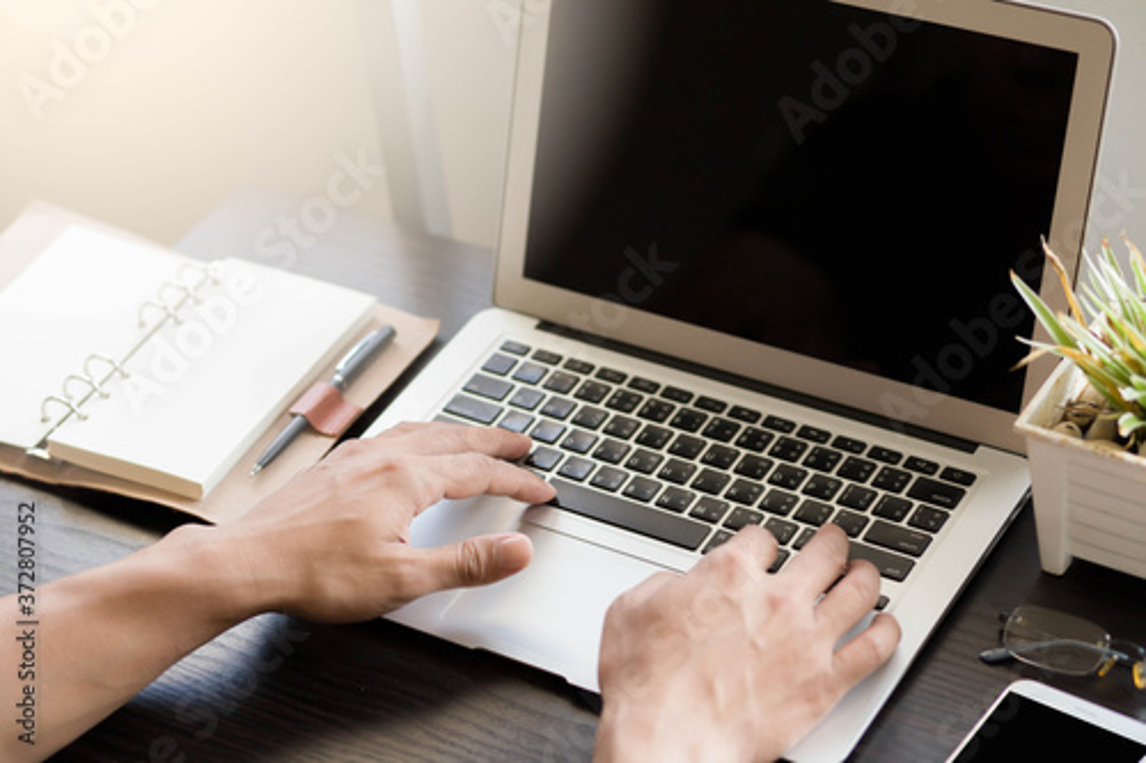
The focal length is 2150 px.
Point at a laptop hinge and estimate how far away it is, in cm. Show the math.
Position in the image: (762, 386)
Edges: (537, 326), (977, 445)
Size in pixels = √((977 − 537)² + (445 − 326)²) = 456 px
Actual size ≈ 24.1 cm
Depth = focal length × actual size ÷ size in pixels = 2150 × 24.1 ÷ 456 = 113.6 cm
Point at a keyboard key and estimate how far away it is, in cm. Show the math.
Position in the image: (631, 514)
Edges: (553, 484), (707, 537)
Size in pixels = √((707 − 553)² + (537 − 484)²) = 163 px
Actual size ≈ 8.2 cm
Depth = focal length × actual size ÷ size in pixels = 2150 × 8.2 ÷ 163 = 108.2 cm
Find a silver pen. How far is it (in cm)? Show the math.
Position in the image: (338, 383)
Edges: (250, 475), (390, 326)
Size in pixels = √((390 − 250)² + (475 − 326)²) = 204 px
Actual size ≈ 11.5 cm
Depth = focal length × actual size ÷ size in pixels = 2150 × 11.5 ÷ 204 = 121.2 cm
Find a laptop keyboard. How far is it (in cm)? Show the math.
Position in the image: (704, 461)
Edges: (457, 397), (943, 525)
Size in pixels = √((943 − 457)² + (525 − 397)²) = 503 px
Actual size ≈ 26.0 cm
Depth = focal length × actual size ÷ size in pixels = 2150 × 26.0 ÷ 503 = 111.1 cm
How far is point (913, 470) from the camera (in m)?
1.10
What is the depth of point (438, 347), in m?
1.25
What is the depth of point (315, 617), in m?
1.04
